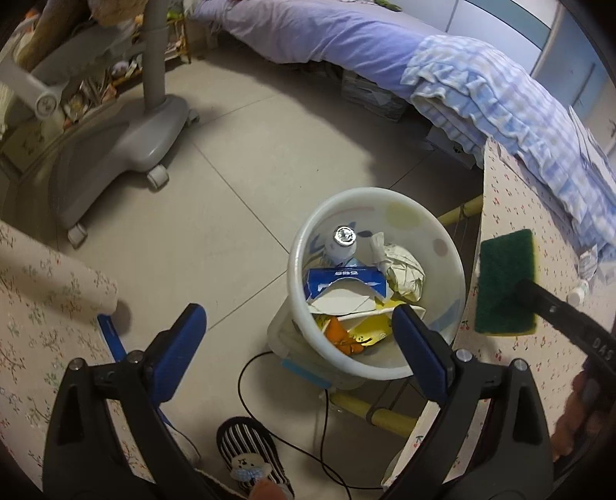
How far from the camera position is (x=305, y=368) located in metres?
0.322

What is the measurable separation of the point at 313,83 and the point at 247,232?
0.787m

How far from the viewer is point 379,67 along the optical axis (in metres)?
0.493

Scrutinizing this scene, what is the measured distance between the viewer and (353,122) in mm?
773

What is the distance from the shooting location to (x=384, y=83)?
0.521 meters

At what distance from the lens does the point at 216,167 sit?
62.5 cm

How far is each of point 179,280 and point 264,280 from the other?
7.63 inches

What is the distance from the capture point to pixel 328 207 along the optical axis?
0.216m

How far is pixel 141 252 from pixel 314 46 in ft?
2.695

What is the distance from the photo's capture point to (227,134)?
2.269ft

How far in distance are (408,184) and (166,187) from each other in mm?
718

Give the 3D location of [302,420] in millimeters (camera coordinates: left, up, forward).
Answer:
(-7, -358, 376)

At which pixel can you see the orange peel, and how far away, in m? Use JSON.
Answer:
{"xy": [341, 339], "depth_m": 0.223}

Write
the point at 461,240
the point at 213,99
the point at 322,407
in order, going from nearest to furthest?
the point at 322,407 → the point at 461,240 → the point at 213,99

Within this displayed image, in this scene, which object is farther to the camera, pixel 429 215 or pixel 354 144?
pixel 354 144

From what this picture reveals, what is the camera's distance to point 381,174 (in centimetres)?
66.9

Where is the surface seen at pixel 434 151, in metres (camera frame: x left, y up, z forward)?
(-0.530, 0.355, 0.765)

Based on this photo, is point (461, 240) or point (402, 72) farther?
point (461, 240)
